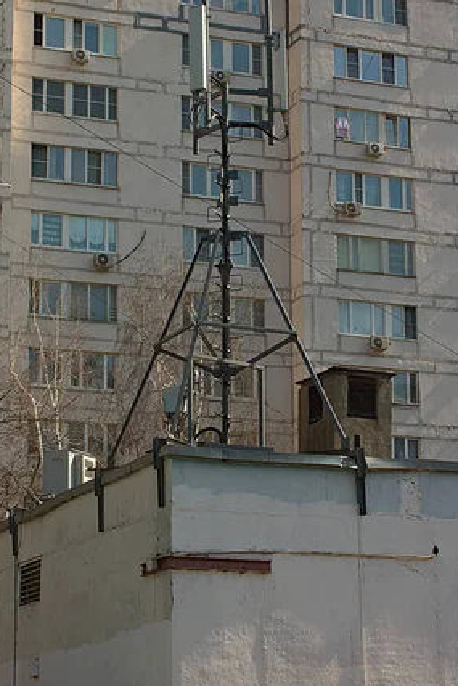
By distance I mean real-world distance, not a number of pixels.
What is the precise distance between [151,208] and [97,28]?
22.7 feet

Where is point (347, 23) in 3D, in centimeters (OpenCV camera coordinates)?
(447, -1201, 6214)

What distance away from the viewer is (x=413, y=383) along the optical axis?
197ft

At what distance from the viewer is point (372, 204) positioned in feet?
201

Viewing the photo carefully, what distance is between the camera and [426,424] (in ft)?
195

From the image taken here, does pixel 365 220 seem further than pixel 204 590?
Yes

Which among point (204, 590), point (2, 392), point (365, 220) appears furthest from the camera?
point (365, 220)

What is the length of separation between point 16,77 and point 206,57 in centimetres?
3447

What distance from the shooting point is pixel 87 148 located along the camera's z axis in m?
58.4

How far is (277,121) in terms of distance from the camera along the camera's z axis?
184ft

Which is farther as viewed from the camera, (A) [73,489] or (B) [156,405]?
(B) [156,405]

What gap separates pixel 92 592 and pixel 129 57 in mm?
39690

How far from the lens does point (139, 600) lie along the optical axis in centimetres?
2098

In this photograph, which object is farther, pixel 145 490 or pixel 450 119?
pixel 450 119

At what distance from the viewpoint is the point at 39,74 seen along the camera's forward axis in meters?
58.3

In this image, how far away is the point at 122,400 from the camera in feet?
174

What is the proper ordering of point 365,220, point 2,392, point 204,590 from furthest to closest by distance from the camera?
point 365,220 → point 2,392 → point 204,590

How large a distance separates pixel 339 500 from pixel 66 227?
37.8 m

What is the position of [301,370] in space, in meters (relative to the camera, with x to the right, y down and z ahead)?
(2.54, 0.96, 57.92)

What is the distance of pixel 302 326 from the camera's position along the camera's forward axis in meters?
58.5

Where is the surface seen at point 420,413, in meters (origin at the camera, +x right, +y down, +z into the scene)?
(6.91, 2.56, 59.60)

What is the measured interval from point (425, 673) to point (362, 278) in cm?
3977

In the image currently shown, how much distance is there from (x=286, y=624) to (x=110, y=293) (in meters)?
37.7
